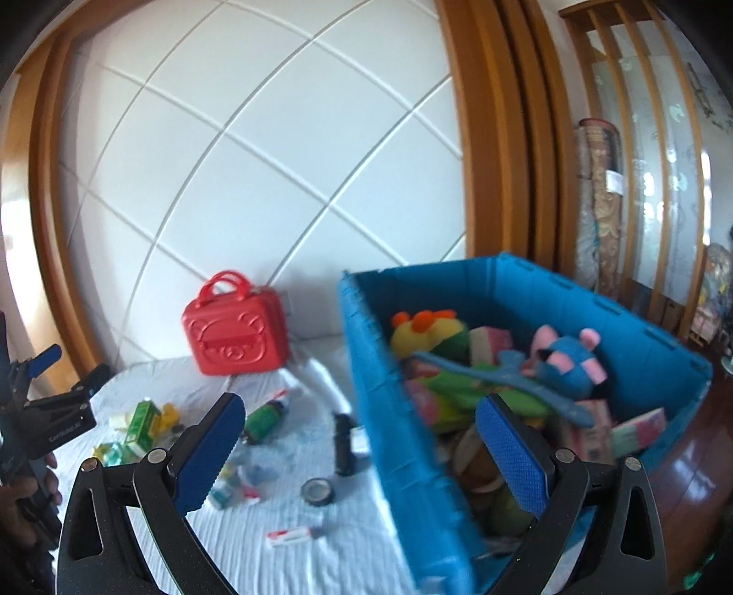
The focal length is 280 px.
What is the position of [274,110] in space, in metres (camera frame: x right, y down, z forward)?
(-0.257, -0.597, 0.652)

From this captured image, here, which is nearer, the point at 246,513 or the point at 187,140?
the point at 246,513

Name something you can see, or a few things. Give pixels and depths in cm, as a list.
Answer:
- tape roll [318,492]: 41.0 cm
- black cylinder [344,441]: 50.0 cm
- blue crate [403,434]: 19.4 cm
- bottle [265,414]: 56.3 cm

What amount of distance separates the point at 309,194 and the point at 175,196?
17.13 inches

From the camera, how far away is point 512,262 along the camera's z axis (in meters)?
0.57

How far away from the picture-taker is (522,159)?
0.68 meters

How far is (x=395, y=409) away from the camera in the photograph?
218 millimetres

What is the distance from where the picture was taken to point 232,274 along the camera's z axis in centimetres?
72.2

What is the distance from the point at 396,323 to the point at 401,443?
37.7 centimetres

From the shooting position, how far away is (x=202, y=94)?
57.3 cm

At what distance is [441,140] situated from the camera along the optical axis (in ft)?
2.53

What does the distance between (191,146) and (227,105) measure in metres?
0.17

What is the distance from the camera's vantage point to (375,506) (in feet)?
1.28

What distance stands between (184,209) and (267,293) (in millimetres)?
403

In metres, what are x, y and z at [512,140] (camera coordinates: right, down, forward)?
(0.463, -0.527, 0.655)

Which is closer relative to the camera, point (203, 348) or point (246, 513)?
point (246, 513)

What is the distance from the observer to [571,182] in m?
0.74
